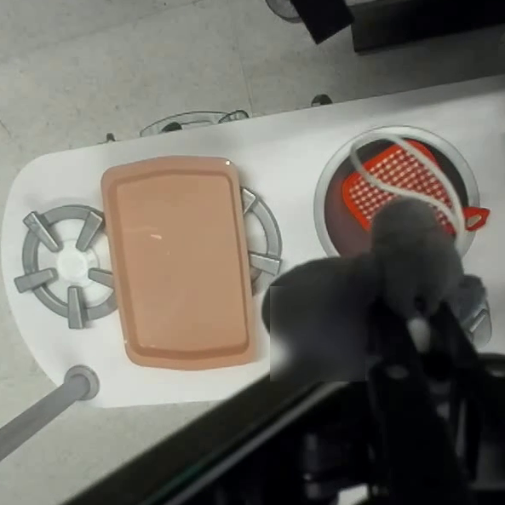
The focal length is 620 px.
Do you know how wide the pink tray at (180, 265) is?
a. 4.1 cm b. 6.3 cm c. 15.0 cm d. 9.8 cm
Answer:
c
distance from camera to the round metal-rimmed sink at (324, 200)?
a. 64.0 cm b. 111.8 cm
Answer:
a
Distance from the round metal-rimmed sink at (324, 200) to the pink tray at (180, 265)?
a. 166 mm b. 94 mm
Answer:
a
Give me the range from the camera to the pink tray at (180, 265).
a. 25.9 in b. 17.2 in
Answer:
a
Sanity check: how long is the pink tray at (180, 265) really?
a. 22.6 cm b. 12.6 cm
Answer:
a
